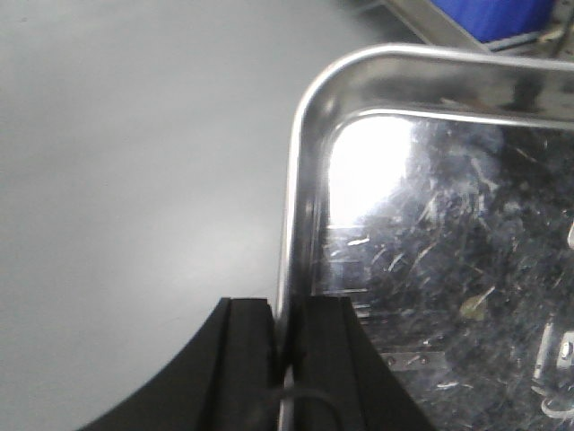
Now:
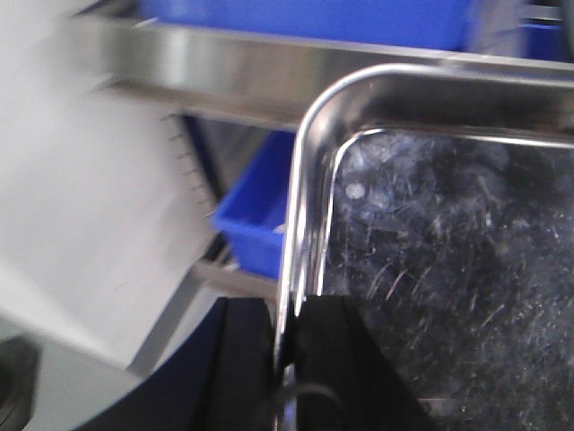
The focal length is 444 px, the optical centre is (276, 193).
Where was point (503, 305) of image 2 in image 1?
[494, 288]
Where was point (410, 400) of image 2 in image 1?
on the gripper
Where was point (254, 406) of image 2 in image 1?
on the gripper
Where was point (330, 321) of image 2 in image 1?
on the gripper
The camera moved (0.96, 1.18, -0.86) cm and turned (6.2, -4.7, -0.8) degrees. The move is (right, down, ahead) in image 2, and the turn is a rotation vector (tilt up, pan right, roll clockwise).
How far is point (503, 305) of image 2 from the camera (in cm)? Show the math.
Same point in image 1: (494, 288)
Lens distortion: small
Without the rotation = (494, 288) rotated by (-6.2, 4.7, 0.8) degrees = (547, 349)
Disparity in x = 547 - 503 = 44 px
Pixels from centre = 547 - 276 = 271 px
Depth = (focal length * move right - pixels from centre * move ahead) / disparity = (444 * 0.96 - 271 * (-0.86)) / 44 = (426.24 - (-233.06)) / 44 = 659.3 / 44 = 15.0 cm
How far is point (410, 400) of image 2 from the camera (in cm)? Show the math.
Same point in image 1: it moves with the camera, so can't triangulate
Depth by eye: about 7.1 cm
